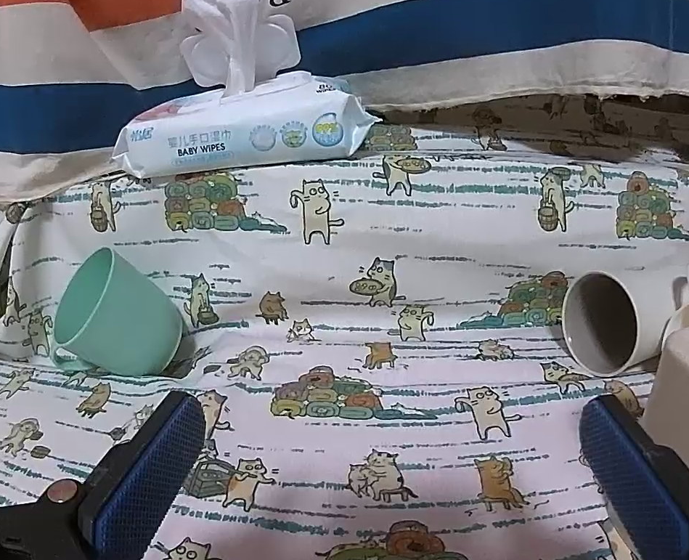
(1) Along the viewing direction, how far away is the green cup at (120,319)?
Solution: Around 30.5 cm.
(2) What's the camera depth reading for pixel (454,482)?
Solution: Around 21.9 cm.
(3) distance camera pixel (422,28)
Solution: Around 35.0 cm.
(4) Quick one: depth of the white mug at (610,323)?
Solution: Around 32.9 cm.
